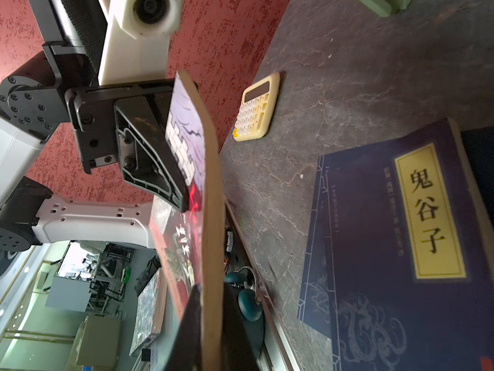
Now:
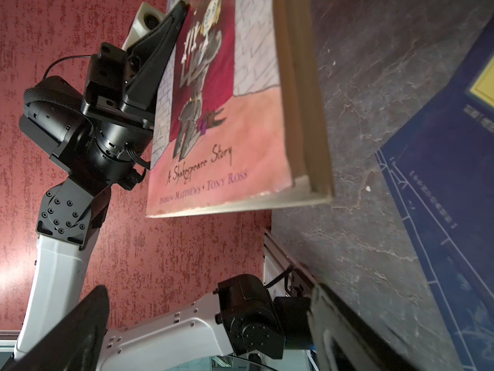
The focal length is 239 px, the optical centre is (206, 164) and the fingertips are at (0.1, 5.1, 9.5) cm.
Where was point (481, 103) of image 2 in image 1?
[394, 171]
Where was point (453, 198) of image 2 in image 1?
[346, 216]
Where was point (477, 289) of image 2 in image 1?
[328, 268]
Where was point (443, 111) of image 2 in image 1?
[372, 161]
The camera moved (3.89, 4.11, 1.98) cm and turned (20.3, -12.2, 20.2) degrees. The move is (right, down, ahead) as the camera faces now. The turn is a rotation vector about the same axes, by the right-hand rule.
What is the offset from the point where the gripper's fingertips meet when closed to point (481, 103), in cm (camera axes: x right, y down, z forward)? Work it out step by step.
In image 1: (394, 171)
Lens distortion: small
Without the rotation = (394, 171) rotated by (-20.3, 12.2, -20.2) degrees = (505, 174)
Parallax in y = 174 - 103 = 71 px
Pixels from centre = 174 - 164 = 10 px
Depth = (focal length * move down - pixels from centre * move ahead) / parallax = (239 * 4.11 - 10 * 1.98) / 71 = (982.29 - 19.8) / 71 = 962.49 / 71 = 13.6 cm
Right of the camera: about 15.8 cm
Down from the camera: about -3.2 cm
Offset = (right, down, depth) - fingertips = (15.8, -3.2, 13.6) - (0.1, 5.1, 9.5) = (15.7, -8.3, 4.1) cm
Between the fingers? no
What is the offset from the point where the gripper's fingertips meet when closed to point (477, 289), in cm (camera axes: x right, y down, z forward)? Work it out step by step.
In image 1: (328, 268)
Lens distortion: small, but non-square pixels can throw off triangulation
Estimated depth: about 15.0 cm
Right of the camera: about 17.1 cm
Down from the camera: about 7.4 cm
Offset = (right, down, depth) - fingertips = (17.1, 7.4, 15.0) - (0.1, 5.1, 9.5) = (17.0, 2.3, 5.5) cm
Between the fingers? no
